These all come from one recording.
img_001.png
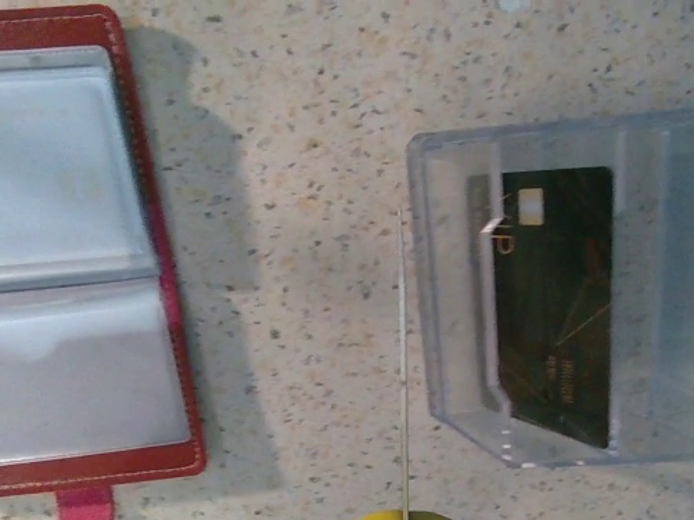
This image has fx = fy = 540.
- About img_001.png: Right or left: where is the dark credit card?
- right
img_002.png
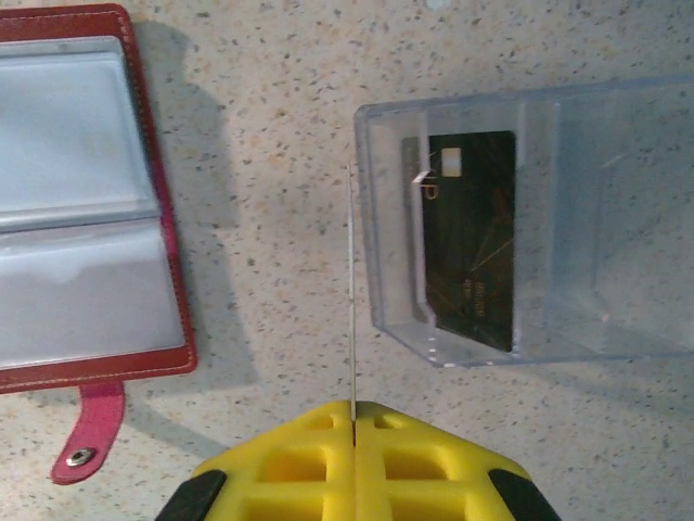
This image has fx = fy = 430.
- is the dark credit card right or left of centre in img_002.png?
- right
